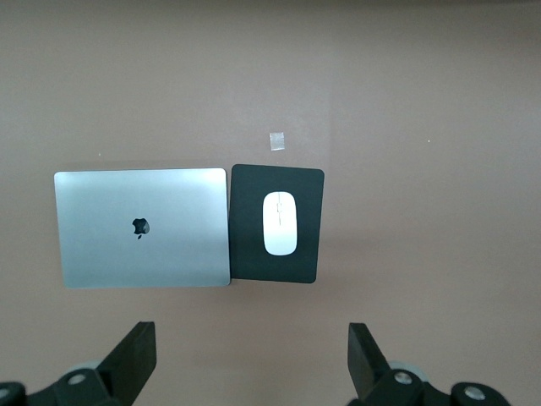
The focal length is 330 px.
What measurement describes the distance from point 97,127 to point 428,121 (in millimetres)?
580

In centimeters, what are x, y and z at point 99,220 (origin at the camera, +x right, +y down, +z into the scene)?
(-30.7, 2.4, 57.5)

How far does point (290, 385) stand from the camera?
0.620 m

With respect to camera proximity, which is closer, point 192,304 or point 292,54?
point 292,54

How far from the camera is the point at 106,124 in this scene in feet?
1.872

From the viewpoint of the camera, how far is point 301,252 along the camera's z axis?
1.941ft

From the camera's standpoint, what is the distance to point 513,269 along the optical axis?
0.595 metres

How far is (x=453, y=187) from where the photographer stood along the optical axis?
580mm

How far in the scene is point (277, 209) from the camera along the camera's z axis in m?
0.579

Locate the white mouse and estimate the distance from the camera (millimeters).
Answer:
(280, 222), 585 millimeters

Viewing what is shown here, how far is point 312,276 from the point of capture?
23.49 inches

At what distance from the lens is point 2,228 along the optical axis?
59.1cm

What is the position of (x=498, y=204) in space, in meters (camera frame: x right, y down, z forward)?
(0.404, -0.004, 0.583)

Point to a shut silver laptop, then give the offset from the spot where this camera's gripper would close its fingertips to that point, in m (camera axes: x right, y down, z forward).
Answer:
[144, 226], offset (-0.215, -0.028, 0.411)

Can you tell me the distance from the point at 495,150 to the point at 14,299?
3.005 feet

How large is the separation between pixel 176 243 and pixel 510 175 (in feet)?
1.985

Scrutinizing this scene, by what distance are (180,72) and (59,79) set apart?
8.30 inches
